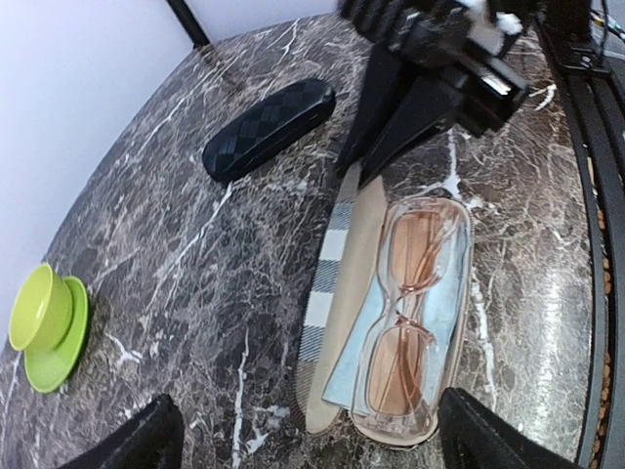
3D distance between pixel <229, 177> and pixel <168, 256> = 10 cm
depth at pixel <140, 47> = 60 cm
spatial distance pixel <128, 40> to pixel <140, 47> = 3 cm
pixel <319, 172> z distance from camera = 31 cm
